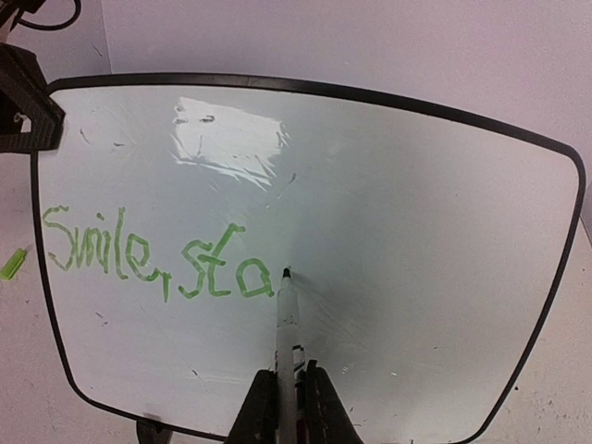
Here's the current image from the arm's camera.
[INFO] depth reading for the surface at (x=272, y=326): 144 mm.
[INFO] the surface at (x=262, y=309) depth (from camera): 142 mm.
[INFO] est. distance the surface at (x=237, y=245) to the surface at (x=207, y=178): 31 mm.
